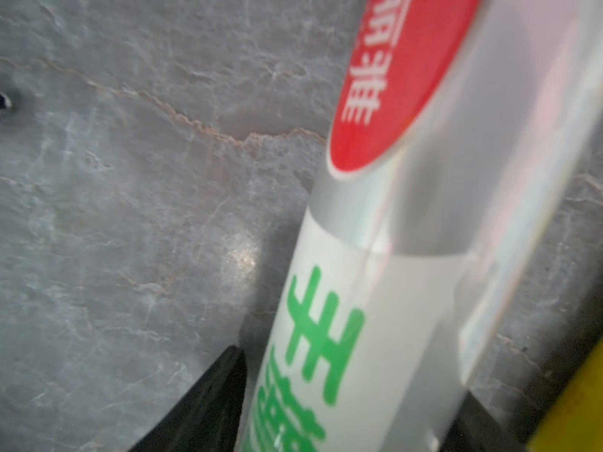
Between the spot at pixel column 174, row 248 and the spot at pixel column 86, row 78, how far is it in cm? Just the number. 5.9
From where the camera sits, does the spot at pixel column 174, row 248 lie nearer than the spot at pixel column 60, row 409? Yes.
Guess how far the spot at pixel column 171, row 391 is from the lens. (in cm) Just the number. 11.3
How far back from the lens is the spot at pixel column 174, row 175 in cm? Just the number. 9.2
